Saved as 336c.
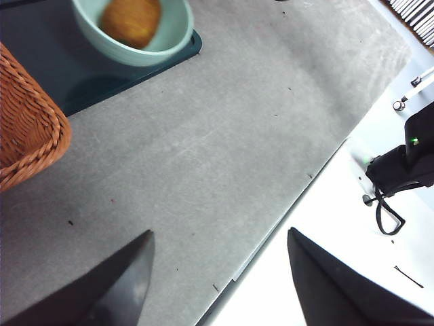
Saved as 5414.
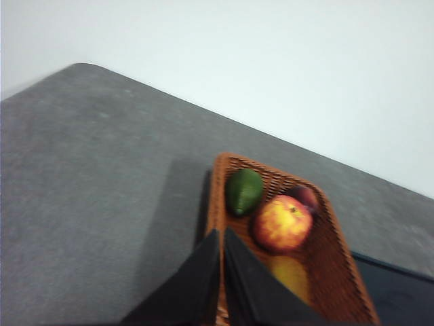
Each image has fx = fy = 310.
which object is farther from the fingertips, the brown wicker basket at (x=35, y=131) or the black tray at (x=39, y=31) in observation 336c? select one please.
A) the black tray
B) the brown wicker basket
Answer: A)
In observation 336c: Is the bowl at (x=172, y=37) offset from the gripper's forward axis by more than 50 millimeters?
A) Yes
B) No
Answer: A)
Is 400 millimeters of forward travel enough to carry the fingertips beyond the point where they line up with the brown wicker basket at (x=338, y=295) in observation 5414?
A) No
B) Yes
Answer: B)
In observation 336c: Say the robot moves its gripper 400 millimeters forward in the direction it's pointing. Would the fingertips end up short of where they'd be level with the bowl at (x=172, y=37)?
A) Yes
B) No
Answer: B)
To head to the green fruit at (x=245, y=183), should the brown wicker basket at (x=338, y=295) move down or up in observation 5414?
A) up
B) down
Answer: A)
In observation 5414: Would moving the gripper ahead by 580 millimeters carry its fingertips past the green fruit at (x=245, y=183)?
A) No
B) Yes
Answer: B)
